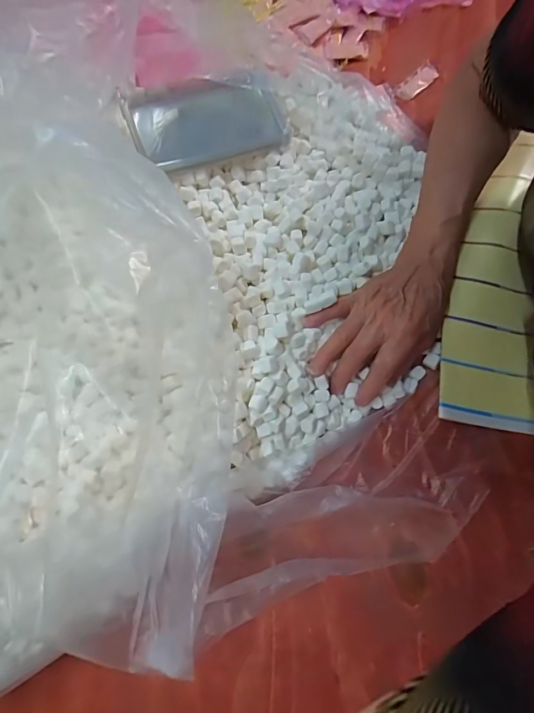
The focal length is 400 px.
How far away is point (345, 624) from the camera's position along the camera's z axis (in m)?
0.333

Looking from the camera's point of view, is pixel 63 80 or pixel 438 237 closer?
pixel 63 80

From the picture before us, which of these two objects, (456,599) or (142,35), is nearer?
(456,599)

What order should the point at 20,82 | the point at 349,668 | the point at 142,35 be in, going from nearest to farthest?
the point at 20,82 → the point at 349,668 → the point at 142,35

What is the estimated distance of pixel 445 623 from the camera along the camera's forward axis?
1.086 ft

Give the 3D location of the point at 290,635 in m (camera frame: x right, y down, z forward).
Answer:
(0.020, 0.231, 0.334)

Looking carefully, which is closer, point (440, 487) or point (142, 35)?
point (440, 487)

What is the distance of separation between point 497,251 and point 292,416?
0.833 ft

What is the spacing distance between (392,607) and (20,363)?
14.46 inches

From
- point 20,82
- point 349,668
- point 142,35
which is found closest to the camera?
point 20,82

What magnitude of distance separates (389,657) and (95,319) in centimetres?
38.0

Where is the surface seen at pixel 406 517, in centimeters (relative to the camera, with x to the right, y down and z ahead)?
(11.9, 13.7, 34.5)

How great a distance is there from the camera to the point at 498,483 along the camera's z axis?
34.9cm

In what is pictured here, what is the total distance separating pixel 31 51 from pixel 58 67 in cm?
1.9

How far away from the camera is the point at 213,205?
377mm

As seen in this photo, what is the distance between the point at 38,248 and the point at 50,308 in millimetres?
57

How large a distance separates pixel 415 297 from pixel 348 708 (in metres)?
0.332

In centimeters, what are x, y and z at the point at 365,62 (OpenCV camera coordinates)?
(11.2, -33.1, 45.6)

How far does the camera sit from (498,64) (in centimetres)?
31.8

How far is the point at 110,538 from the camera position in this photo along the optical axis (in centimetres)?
29.3

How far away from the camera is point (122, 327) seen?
36.4 centimetres

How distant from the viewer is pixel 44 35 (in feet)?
0.924

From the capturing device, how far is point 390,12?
0.460 m
